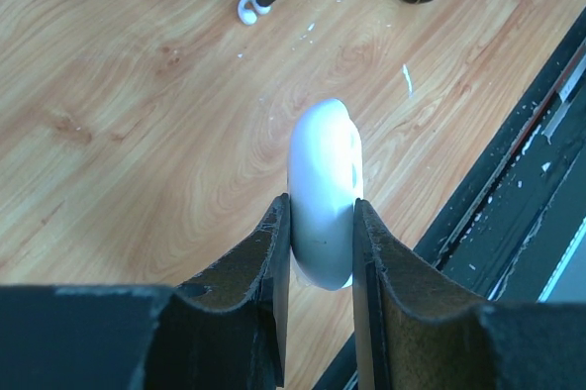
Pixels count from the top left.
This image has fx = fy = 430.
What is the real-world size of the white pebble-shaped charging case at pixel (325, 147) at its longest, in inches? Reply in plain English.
The actual length of the white pebble-shaped charging case at pixel (325, 147) is close to 2.5 in.
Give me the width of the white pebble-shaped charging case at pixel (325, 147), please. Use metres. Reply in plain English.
Edge to edge, the white pebble-shaped charging case at pixel (325, 147) spans 0.024 m.
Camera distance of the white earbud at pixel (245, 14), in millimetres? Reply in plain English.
From the lens, the white earbud at pixel (245, 14) is about 353 mm away.
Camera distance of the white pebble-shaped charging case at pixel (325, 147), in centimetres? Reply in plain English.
The white pebble-shaped charging case at pixel (325, 147) sits 13.8 cm from the camera.
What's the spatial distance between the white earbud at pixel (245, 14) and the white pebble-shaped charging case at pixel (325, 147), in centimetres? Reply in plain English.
From the white earbud at pixel (245, 14) to the white pebble-shaped charging case at pixel (325, 147) it is 25.3 cm.
